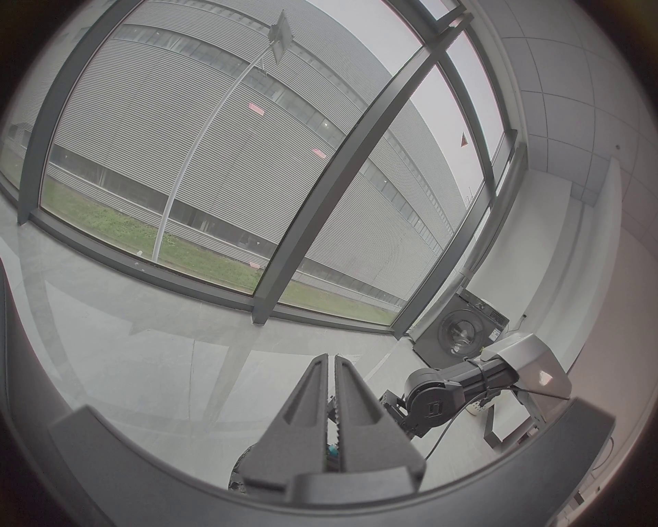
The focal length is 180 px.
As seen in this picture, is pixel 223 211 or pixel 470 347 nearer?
pixel 223 211

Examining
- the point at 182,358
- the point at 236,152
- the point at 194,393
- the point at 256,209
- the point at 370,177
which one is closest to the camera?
the point at 194,393

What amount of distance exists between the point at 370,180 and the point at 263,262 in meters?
0.719

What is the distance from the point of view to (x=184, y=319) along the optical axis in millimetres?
588

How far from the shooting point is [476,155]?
118.4 cm

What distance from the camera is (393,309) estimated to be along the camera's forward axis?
167.5 cm

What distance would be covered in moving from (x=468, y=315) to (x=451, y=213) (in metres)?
0.973

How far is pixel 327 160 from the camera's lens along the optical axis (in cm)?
77.4

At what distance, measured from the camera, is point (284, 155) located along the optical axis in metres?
0.686

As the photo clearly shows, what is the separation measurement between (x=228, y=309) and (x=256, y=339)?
220 mm

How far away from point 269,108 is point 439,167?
3.805 feet

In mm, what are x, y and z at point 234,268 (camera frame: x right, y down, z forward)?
(-479, 26, 839)

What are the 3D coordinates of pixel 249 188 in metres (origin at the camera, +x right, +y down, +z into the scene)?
(-0.343, -0.322, 0.693)

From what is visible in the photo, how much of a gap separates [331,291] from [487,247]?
183.8 cm

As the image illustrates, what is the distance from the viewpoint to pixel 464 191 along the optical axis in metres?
1.332

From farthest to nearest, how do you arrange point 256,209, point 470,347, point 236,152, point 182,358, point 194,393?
point 470,347
point 256,209
point 236,152
point 182,358
point 194,393

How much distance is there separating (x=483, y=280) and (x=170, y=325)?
2513mm

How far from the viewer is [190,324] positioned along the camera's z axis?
587 mm

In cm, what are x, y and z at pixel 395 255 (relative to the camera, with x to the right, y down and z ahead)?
(49.1, -6.4, 127.8)

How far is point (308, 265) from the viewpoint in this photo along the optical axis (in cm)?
99.0

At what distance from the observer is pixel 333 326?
4.119ft

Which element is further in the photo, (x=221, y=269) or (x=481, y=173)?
(x=481, y=173)

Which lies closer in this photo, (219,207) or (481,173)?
(219,207)
